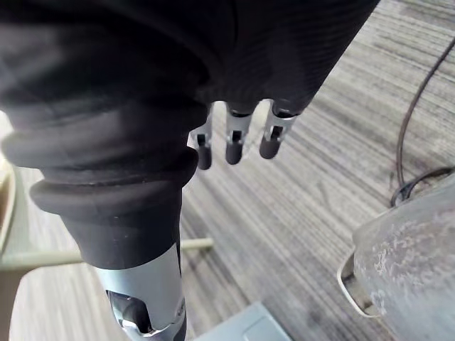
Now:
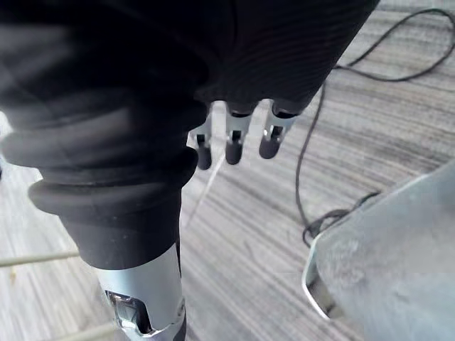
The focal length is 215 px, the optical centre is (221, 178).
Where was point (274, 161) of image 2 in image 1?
[392, 77]
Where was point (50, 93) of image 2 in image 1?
on the gripper
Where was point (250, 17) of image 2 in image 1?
on the gripper
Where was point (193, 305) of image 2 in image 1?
[235, 247]
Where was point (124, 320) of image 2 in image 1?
on the gripper
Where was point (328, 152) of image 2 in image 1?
out of view
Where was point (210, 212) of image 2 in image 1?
hidden
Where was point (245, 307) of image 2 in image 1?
[304, 260]
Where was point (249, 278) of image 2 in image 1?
[317, 228]
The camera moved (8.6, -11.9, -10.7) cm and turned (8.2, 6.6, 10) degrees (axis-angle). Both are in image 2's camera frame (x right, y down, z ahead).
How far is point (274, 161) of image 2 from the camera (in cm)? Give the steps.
Match in image 1: (392, 77)
Lens distortion: small
Corrected for the turn = (392, 77) rotated by (-8.2, -6.6, -10) degrees = (332, 96)
Shift in y = 96 - 161 = -65 px
Pixels from centre = 96 - 178 = -82 px
Depth = (focal length · move down - pixels from centre · move ahead) / shift = (215 · (-11.9) - (-82) · (-10.7)) / (-65) = (-2558.5 - 877.4) / (-65) = -3435.9 / (-65) = 52.9 cm
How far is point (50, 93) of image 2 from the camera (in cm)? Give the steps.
Match in image 1: it moves with the camera, so can't triangulate
Estimated depth ≈ 4.3 cm
